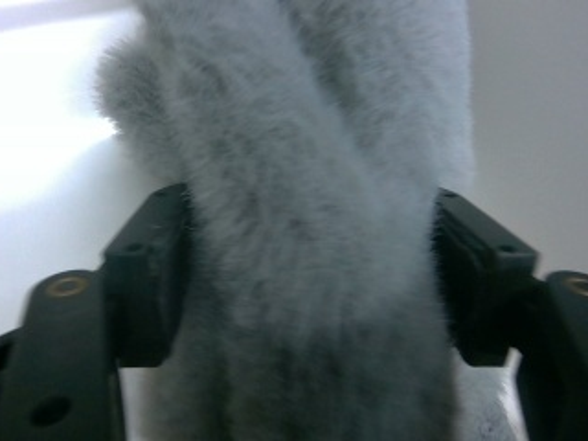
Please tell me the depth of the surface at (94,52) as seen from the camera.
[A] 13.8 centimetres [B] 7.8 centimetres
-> A
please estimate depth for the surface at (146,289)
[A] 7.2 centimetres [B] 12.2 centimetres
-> A
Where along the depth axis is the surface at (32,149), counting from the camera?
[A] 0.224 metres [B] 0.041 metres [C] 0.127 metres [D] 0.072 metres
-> C
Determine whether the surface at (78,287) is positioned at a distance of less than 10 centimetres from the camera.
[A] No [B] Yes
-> B
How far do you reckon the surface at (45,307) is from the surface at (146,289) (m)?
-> 0.016 metres.
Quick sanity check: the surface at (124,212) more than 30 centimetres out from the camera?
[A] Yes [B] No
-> B
